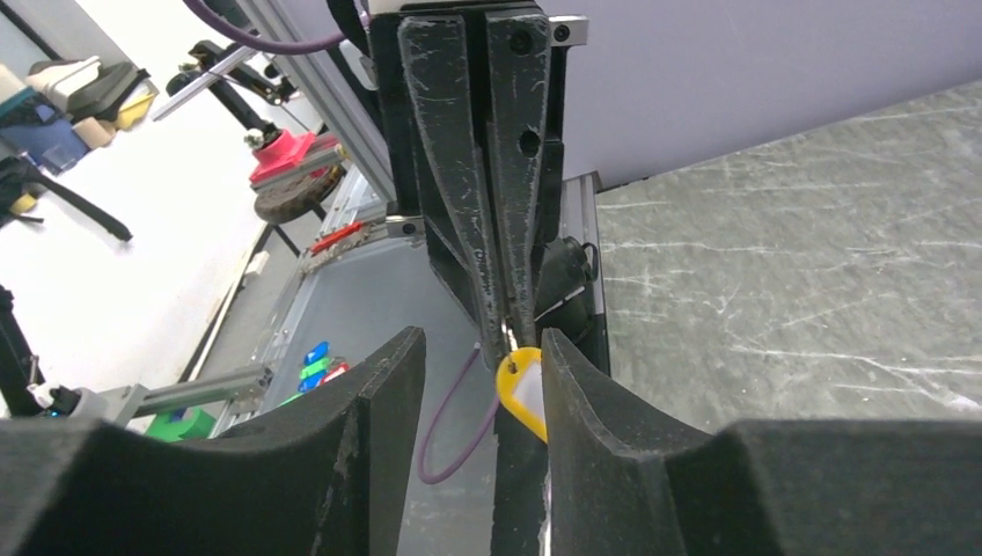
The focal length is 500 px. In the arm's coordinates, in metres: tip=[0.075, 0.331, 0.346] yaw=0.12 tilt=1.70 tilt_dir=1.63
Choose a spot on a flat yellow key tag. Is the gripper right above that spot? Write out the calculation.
Flat yellow key tag: at (524, 394)
Where the gripper would land: (502, 370)
Gap right in the picture ≈ 0.004 m
Gap up in the picture ≈ -0.007 m
Picture right, in the arm's axes = (cos(yaw), sin(yaw)) = (cos(0.12), sin(0.12)) = (0.993, 0.120)
Picture up, in the arm's axes = (-sin(yaw), cos(yaw)) = (-0.120, 0.993)
Move = gap right · picture right + gap up · picture up = 0.004 · (0.993, 0.120) + (-0.007) · (-0.120, 0.993) = (0.005, -0.006) m
Goal = tip + move = (0.075, 0.331) + (0.005, -0.006) = (0.080, 0.325) m
Distance to move = √(0.005² + (-0.006)²) = 0.008 m
Lined up (within 0.02 m)? 0.008 < 0.02, so yes
